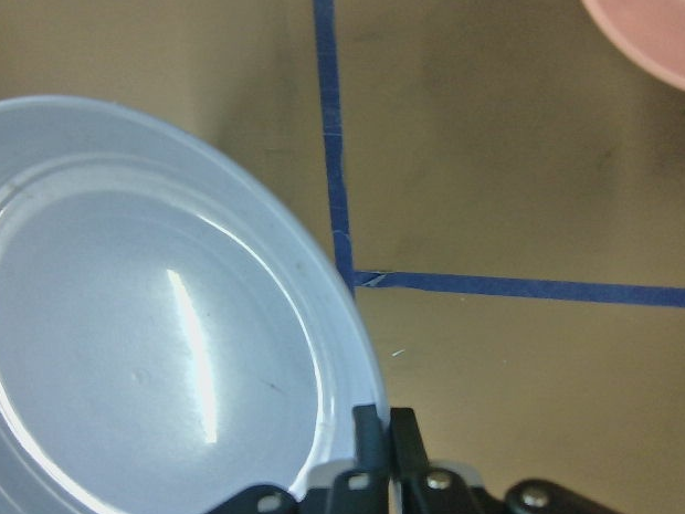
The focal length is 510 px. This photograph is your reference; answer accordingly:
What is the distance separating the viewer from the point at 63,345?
0.19 meters

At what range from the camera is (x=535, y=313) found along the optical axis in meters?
0.25

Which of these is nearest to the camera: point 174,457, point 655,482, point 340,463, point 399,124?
point 340,463

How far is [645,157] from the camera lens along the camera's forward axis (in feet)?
0.71

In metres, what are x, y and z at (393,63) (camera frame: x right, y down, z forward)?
(0.023, -0.088, 0.233)

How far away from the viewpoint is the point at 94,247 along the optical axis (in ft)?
0.59

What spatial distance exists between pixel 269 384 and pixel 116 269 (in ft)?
0.22

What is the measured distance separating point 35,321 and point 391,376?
0.18 m

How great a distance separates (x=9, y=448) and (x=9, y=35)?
8.77 inches

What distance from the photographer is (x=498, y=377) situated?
0.27m

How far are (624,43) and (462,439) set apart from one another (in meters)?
0.22

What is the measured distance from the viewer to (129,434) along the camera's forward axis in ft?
0.64

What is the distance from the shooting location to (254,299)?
0.17 meters

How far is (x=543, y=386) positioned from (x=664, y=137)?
0.436ft

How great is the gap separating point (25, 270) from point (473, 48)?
0.20 meters

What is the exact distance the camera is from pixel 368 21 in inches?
9.05

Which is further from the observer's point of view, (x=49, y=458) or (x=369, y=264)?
(x=369, y=264)

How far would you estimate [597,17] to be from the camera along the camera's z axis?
161mm

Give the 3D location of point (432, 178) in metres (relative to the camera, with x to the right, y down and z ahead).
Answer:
(0.043, -0.038, 0.246)

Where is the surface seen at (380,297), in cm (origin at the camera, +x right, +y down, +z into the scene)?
(2.1, 2.2, 27.6)

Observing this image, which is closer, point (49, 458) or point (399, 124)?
point (49, 458)

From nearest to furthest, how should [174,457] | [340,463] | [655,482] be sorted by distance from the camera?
[340,463], [174,457], [655,482]

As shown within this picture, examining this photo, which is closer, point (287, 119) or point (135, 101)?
point (287, 119)
